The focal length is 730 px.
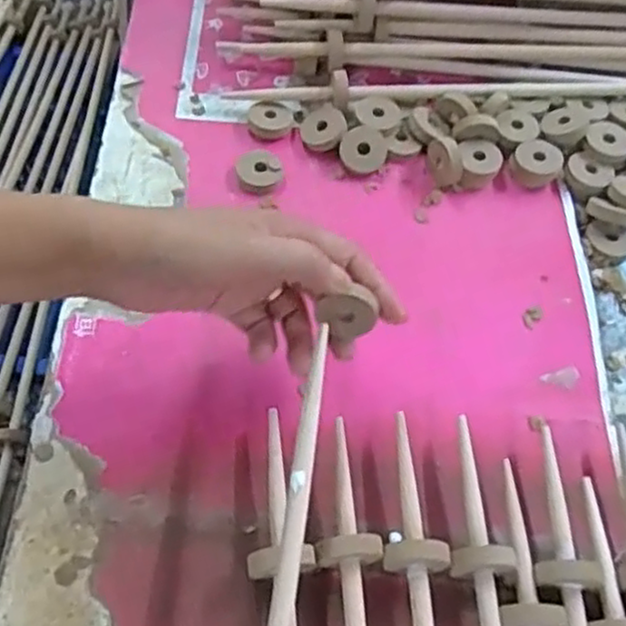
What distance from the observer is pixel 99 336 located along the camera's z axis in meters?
0.460

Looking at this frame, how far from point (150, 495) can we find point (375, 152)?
0.288 meters

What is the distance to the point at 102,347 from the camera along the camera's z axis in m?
0.458

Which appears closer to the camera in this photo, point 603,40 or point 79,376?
point 79,376

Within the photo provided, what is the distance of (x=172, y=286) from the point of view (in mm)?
378

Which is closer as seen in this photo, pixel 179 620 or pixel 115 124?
pixel 179 620

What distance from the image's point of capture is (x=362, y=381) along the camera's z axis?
44.0 centimetres

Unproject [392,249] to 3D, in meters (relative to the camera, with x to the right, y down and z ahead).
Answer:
(0.056, -0.045, 0.512)

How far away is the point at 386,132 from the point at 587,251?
6.66 inches

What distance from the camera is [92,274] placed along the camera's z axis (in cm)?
35.7

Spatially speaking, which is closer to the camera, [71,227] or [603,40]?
[71,227]

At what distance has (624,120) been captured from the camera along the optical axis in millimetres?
568

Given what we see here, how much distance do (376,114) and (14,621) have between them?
40.3 cm

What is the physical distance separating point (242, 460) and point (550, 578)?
17.6cm

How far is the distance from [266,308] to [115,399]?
0.108 metres

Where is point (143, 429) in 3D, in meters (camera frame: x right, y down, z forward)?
(-0.100, 0.069, 0.434)

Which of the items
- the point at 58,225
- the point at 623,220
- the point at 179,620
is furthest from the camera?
the point at 623,220

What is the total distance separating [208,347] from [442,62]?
11.95 inches

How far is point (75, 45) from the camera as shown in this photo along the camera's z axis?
3.037 ft

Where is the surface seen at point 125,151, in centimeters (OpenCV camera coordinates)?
(-13.9, -12.0, 53.2)

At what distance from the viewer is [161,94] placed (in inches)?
22.18

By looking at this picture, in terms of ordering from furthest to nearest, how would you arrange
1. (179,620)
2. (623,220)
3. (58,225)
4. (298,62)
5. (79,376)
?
(298,62)
(623,220)
(79,376)
(179,620)
(58,225)

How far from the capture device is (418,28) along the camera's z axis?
22.07 inches
